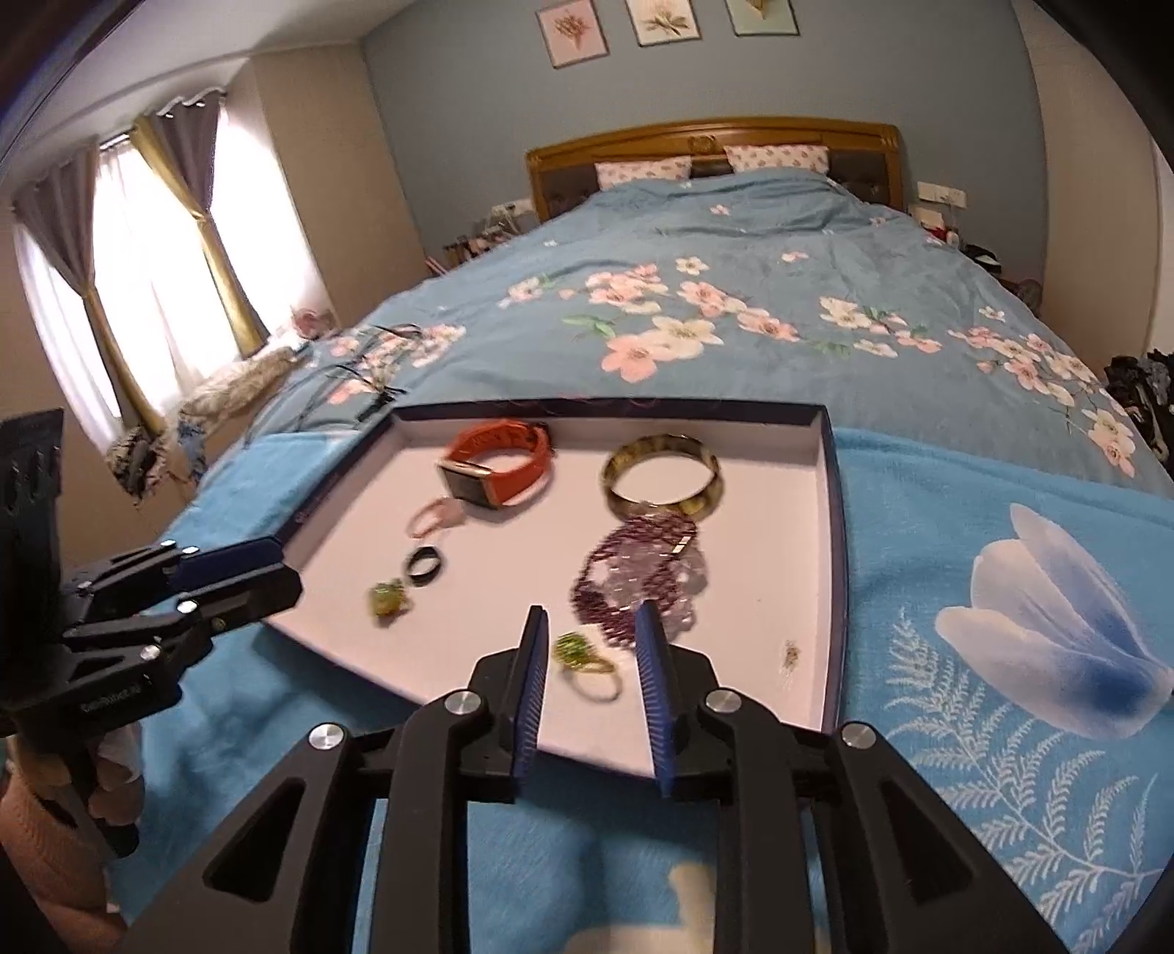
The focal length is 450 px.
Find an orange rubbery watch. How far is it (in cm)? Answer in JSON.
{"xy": [475, 485], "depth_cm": 23.9}
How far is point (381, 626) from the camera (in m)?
0.20
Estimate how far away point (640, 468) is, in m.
0.24
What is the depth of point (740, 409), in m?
0.23
